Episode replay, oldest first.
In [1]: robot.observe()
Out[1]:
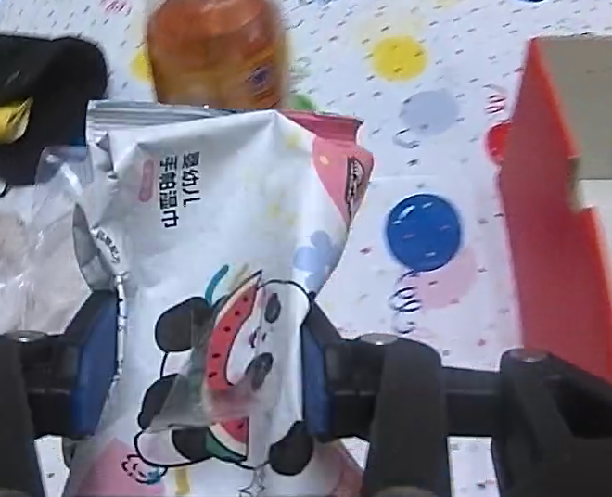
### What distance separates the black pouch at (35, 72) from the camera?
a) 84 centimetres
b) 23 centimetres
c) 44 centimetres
c

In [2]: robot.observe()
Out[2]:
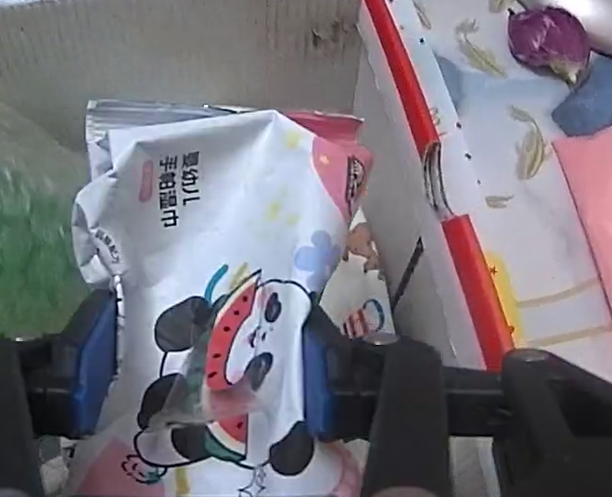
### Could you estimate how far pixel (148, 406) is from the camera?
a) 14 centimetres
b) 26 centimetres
a

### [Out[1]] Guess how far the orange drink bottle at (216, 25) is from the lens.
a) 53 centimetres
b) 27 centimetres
b

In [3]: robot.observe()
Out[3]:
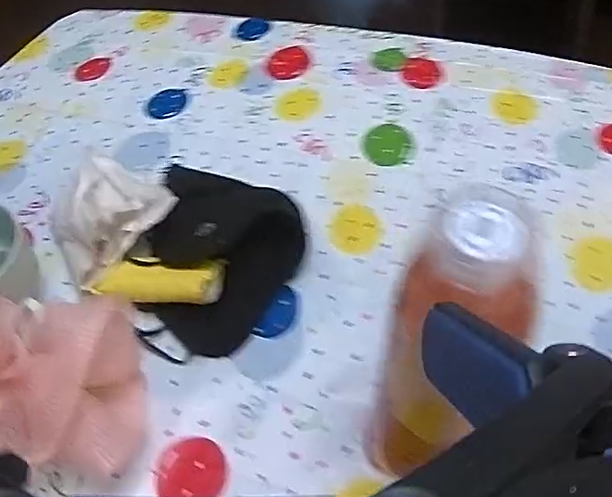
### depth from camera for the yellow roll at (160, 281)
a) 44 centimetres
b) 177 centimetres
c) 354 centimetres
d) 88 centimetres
a

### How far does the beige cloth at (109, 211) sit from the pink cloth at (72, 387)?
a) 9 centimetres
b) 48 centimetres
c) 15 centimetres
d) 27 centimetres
c

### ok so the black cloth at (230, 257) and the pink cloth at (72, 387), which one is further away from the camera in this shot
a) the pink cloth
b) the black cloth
b

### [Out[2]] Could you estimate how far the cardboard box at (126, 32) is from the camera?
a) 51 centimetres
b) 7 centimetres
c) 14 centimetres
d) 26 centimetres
d

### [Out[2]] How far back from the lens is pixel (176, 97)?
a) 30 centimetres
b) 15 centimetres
a

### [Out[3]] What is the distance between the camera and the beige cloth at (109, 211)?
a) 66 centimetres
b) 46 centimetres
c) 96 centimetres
b

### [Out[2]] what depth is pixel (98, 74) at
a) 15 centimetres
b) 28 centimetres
b

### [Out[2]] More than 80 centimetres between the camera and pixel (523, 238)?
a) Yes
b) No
b

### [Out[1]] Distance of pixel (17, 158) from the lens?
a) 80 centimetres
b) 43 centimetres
b

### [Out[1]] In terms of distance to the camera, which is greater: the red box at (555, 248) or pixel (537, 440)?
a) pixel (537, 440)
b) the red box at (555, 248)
b

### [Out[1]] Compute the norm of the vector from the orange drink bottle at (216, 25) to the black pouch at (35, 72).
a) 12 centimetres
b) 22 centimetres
b

